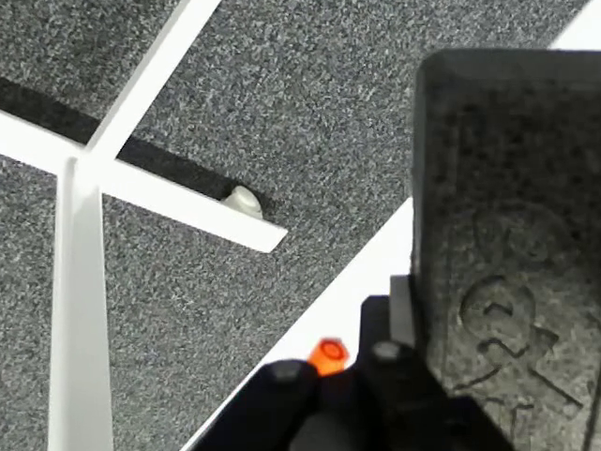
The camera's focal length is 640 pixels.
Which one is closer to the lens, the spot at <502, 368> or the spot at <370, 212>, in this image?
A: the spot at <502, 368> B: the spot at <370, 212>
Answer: A: the spot at <502, 368>
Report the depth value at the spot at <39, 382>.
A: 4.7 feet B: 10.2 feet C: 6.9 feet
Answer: A: 4.7 feet
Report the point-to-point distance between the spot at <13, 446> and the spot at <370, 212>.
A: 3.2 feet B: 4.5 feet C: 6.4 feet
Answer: A: 3.2 feet
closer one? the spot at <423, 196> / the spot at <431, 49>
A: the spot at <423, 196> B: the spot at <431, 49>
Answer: A: the spot at <423, 196>
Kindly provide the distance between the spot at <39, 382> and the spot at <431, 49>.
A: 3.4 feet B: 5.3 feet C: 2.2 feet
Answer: A: 3.4 feet
